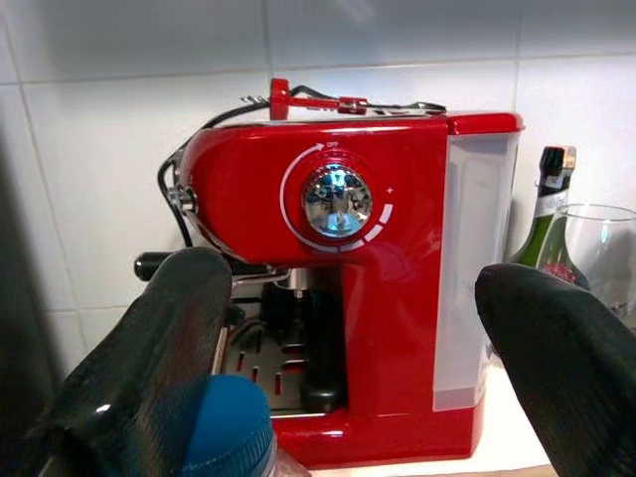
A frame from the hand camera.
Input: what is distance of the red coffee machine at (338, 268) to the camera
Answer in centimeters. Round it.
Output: 29
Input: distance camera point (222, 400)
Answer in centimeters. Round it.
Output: 9
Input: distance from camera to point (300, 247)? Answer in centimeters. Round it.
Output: 27
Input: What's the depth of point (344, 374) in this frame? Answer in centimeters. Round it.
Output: 33
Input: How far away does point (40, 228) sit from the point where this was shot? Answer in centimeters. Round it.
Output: 48
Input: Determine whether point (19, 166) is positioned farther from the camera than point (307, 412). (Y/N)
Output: Y
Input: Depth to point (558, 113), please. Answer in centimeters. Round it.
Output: 47
